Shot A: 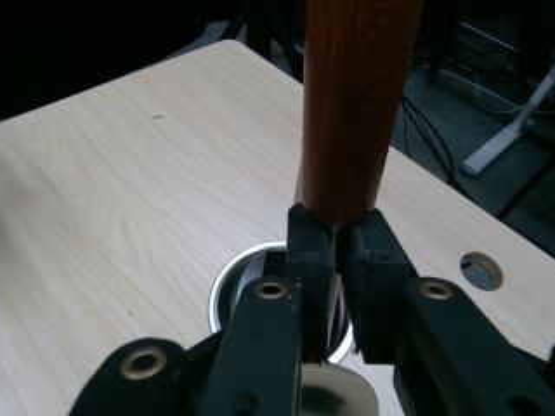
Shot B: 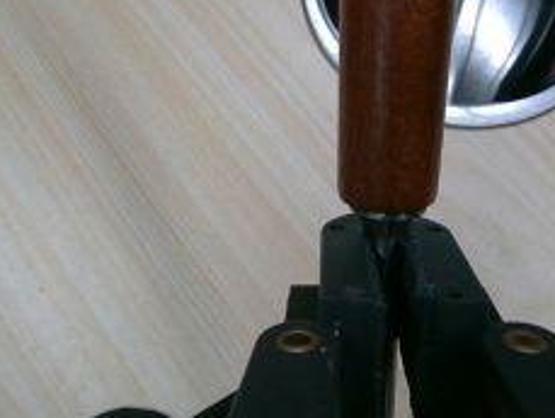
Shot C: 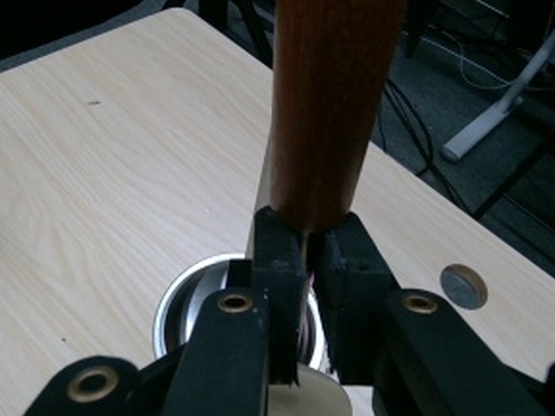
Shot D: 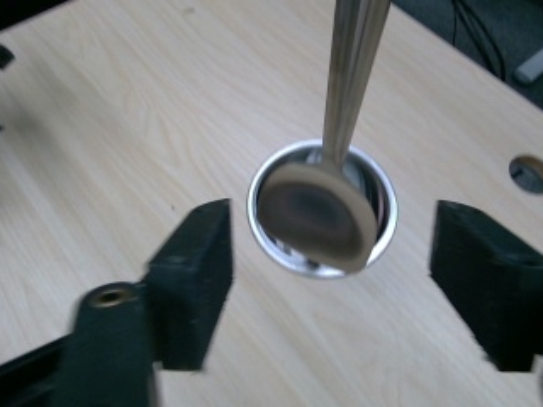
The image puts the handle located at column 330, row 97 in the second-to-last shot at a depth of seventy-one millimetres.
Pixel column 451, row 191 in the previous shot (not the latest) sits one thousand three hundred forty-four millimetres from the camera.
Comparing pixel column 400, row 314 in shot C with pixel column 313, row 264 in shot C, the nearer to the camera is pixel column 400, row 314 in shot C.
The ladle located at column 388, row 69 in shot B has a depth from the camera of eighty-two millimetres.
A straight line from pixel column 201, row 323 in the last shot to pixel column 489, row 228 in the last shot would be sixty-six millimetres long.
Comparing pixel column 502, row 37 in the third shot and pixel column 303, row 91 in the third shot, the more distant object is pixel column 502, row 37 in the third shot.
